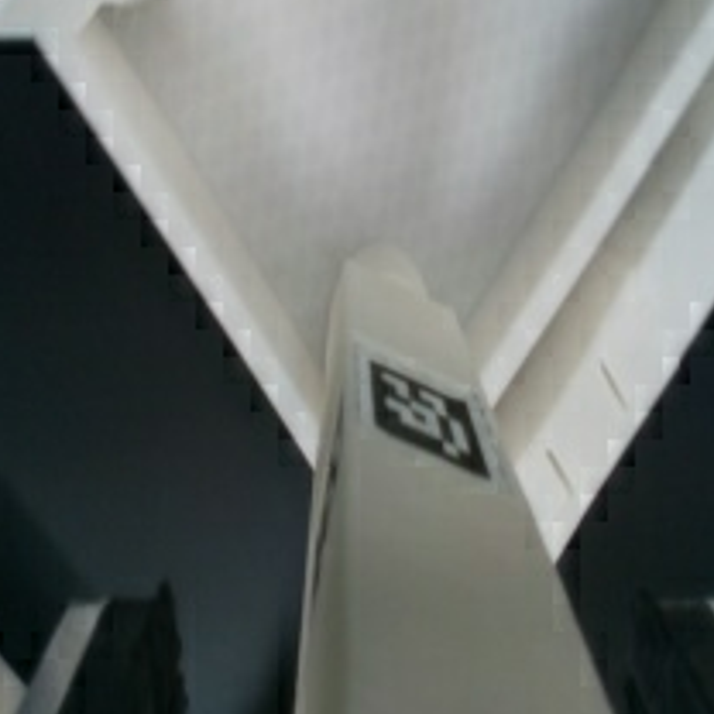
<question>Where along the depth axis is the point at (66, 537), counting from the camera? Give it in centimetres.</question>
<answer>19.2</answer>
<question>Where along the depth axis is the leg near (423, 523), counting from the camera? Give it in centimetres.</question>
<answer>7.7</answer>
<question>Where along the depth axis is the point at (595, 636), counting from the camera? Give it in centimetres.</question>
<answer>20.4</answer>
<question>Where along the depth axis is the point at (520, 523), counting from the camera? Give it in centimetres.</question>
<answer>8.6</answer>
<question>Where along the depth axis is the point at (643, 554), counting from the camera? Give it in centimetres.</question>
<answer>19.8</answer>
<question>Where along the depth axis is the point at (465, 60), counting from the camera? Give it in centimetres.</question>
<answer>16.7</answer>
